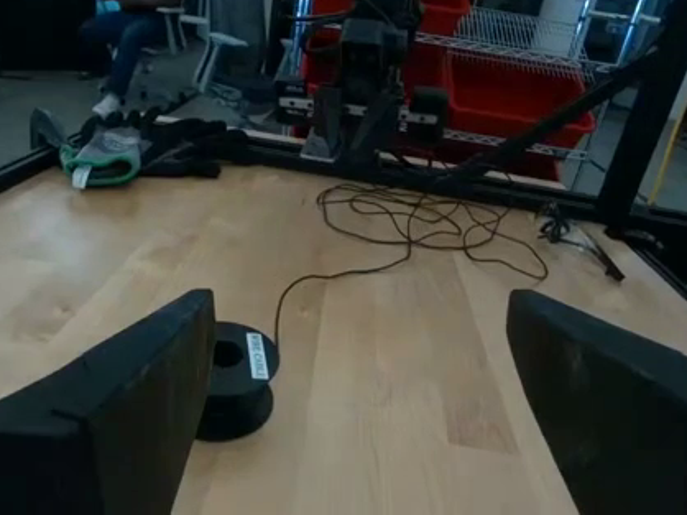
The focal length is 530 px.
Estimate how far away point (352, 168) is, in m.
0.746
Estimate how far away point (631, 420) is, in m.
0.072
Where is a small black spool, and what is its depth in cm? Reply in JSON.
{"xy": [237, 410], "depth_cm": 29.0}
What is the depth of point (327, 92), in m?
0.550
